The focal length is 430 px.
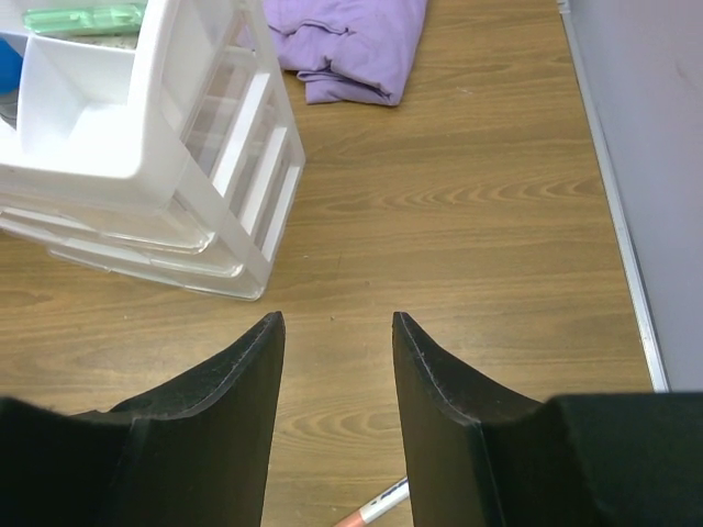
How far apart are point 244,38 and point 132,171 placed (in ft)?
0.476

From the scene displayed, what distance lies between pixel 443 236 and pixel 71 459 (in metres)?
0.404

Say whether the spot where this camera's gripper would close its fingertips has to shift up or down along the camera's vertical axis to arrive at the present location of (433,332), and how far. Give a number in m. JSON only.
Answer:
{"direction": "down", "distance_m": 0.041}

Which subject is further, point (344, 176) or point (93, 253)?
point (344, 176)

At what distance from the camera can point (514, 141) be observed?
0.459 metres

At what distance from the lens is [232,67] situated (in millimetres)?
291

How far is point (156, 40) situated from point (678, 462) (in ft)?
0.769

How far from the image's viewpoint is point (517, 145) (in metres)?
0.457

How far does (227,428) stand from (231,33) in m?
0.264

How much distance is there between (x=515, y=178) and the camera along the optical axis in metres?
0.445

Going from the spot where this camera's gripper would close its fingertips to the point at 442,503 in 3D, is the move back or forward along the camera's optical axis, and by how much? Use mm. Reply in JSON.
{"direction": "back", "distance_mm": 77}

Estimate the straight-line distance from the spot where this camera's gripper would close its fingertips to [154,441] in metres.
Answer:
0.096

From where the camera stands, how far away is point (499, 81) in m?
0.486

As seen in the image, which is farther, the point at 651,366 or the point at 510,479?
the point at 651,366

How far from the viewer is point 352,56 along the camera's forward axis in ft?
1.494

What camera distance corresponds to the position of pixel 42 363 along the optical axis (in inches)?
16.10

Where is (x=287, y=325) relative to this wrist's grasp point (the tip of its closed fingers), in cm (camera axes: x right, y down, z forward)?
(-5.7, 3.7, 25.8)

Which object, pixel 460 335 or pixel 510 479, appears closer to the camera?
pixel 510 479

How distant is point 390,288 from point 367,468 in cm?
16.0

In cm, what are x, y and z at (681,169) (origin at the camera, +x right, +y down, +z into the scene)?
(30.6, -9.0, 39.8)

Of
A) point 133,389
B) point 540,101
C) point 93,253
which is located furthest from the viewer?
point 540,101

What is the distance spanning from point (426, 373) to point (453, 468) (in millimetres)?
31

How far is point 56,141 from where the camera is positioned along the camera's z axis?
0.235 meters

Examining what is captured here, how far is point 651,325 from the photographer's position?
1.294 ft

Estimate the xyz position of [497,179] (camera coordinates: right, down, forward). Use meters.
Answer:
(0.148, -0.089, 0.445)

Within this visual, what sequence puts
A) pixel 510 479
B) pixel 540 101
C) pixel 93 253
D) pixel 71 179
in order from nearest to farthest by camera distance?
1. pixel 510 479
2. pixel 71 179
3. pixel 93 253
4. pixel 540 101

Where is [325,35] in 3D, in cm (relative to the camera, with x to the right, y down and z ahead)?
(-3.3, -26.2, 48.7)
